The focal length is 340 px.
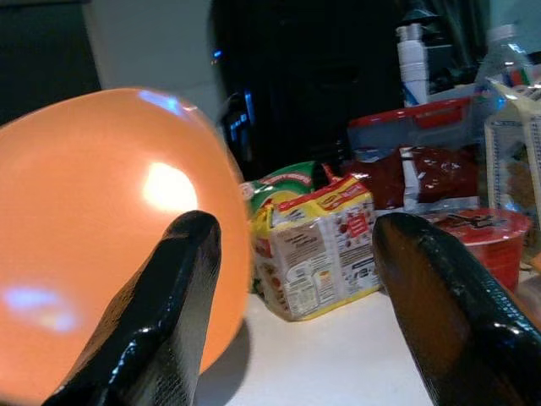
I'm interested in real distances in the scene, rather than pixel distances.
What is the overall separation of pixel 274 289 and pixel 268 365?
90 mm

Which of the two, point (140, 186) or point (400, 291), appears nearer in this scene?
point (400, 291)

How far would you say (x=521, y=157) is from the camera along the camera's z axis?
0.356m

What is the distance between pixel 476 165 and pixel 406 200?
0.311 feet

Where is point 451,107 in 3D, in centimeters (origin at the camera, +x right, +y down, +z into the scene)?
(24.4, -12.4, 45.9)

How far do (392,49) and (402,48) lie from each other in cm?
1.8

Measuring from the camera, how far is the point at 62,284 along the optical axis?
0.764 feet

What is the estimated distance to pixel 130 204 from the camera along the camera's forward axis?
0.269m

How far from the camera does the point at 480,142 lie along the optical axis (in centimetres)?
41.9

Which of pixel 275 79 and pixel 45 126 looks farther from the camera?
pixel 275 79

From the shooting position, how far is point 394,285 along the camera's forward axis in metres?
0.093

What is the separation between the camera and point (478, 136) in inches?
17.23

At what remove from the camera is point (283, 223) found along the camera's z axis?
1.211 feet

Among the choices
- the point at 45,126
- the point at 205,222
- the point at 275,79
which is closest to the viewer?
the point at 205,222

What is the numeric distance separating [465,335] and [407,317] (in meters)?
0.026

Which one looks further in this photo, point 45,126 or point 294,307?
point 294,307

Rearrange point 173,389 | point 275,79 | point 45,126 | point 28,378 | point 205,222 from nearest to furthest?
point 173,389, point 205,222, point 28,378, point 45,126, point 275,79

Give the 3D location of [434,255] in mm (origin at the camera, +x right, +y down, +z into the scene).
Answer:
(34, 11, 71)

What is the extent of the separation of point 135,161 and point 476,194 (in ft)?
1.215

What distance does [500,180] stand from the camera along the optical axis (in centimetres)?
38.1

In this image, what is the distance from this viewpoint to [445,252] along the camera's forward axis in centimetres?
7.0

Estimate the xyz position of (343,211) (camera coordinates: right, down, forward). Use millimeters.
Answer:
(81, 12, 380)

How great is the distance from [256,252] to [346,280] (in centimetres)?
10.5
